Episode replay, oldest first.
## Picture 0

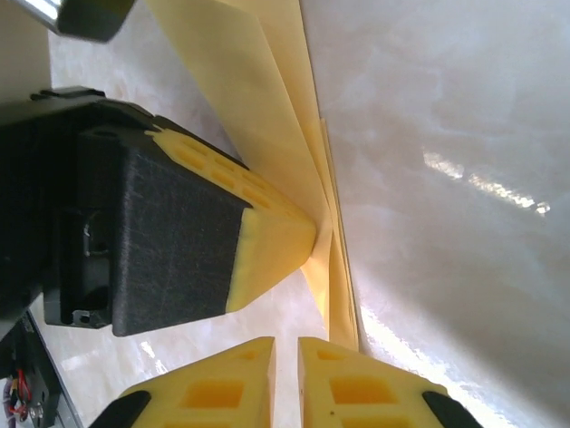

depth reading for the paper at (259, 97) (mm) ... 148
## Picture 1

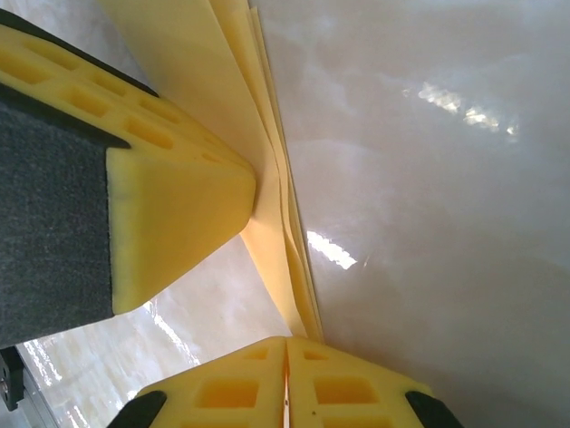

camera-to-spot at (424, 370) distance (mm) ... 73
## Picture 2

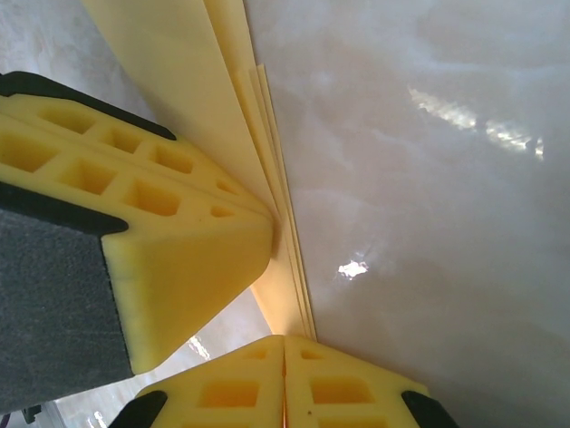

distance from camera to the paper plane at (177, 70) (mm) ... 97
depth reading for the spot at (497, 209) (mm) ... 57
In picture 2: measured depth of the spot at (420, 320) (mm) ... 69
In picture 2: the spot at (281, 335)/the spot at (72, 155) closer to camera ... spot at (72, 155)
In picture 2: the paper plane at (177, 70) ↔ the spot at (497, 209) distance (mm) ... 84
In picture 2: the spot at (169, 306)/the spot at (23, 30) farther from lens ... spot at (23, 30)
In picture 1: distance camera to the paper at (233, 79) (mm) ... 89
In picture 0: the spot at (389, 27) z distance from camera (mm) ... 113
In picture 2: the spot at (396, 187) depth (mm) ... 68
